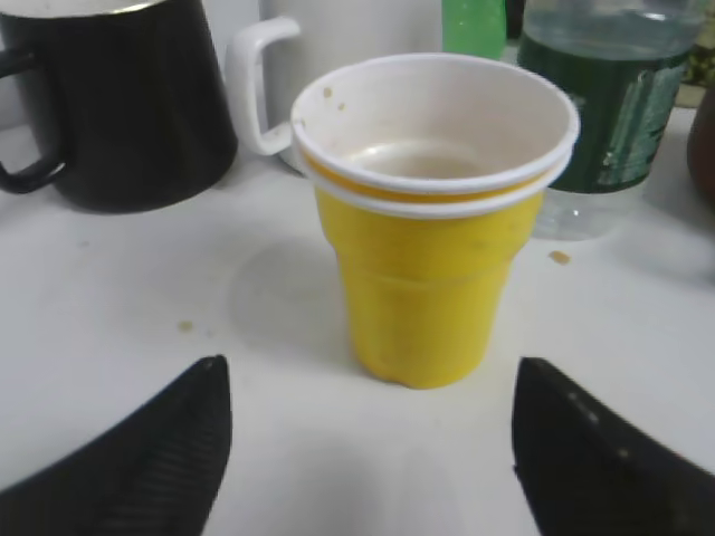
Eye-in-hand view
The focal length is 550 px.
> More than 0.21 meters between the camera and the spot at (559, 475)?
no
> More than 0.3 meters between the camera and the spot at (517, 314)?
no
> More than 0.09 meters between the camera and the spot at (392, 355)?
yes
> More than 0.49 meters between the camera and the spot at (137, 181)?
no
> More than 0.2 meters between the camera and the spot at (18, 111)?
yes
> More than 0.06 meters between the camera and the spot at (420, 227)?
yes
